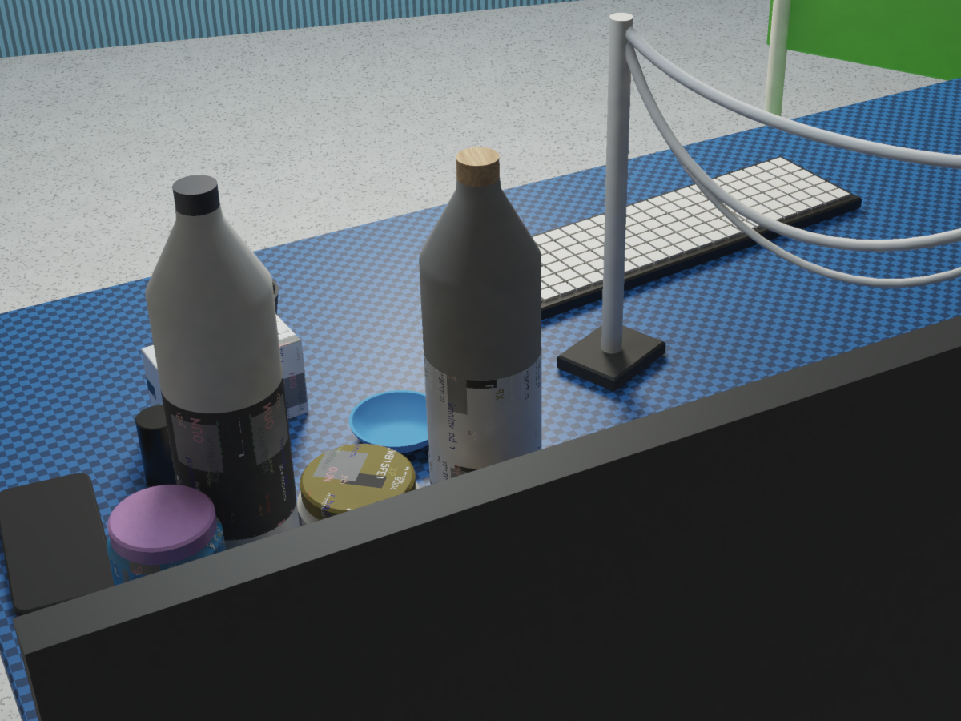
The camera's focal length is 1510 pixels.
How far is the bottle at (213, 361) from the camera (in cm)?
104.7
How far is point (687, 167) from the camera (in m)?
1.22
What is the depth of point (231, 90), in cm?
394.9
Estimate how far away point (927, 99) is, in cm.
187.0
